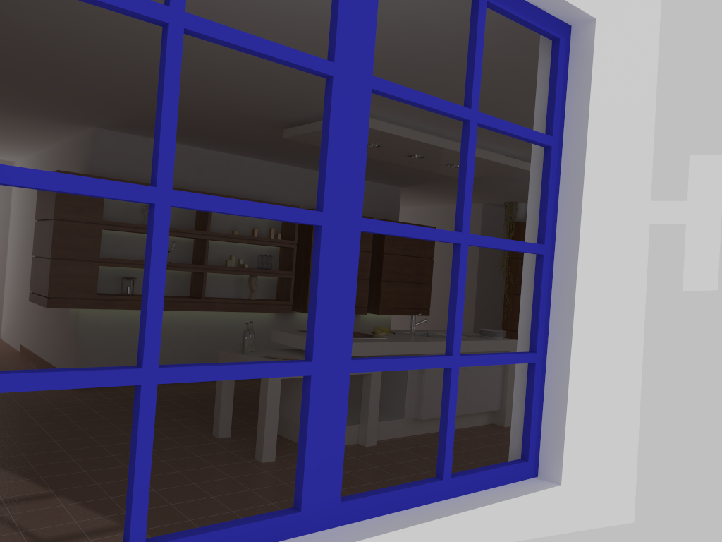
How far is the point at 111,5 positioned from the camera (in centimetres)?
110

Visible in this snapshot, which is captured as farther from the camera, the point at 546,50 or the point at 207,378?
the point at 546,50

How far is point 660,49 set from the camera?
2.18 metres

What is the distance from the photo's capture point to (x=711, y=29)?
243 cm

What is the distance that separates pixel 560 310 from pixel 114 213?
511cm

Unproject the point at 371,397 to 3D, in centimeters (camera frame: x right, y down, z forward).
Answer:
(8, 96, 474)

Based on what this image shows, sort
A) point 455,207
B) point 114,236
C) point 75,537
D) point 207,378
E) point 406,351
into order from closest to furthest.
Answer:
point 207,378, point 75,537, point 406,351, point 114,236, point 455,207

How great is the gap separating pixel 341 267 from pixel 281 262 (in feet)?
19.0

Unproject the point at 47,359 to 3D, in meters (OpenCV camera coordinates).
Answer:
(-3.38, 0.95, 6.74)

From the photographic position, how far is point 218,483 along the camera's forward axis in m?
3.72

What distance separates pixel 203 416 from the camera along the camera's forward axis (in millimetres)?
5272

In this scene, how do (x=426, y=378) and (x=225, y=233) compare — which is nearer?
(x=426, y=378)

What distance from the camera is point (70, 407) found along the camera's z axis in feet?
17.2

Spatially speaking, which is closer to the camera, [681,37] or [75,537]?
[681,37]

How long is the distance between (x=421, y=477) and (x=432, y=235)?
288 cm

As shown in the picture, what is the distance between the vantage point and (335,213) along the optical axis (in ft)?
4.68

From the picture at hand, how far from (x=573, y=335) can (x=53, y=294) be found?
15.9 ft

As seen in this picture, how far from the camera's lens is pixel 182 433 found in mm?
4712

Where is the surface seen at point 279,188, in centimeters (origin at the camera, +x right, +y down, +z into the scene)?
(-95, -95, 726)

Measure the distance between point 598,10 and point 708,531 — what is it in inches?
84.5

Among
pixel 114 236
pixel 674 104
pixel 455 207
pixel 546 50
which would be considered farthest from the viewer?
pixel 455 207

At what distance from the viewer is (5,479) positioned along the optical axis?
352 centimetres

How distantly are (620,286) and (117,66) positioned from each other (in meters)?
3.35
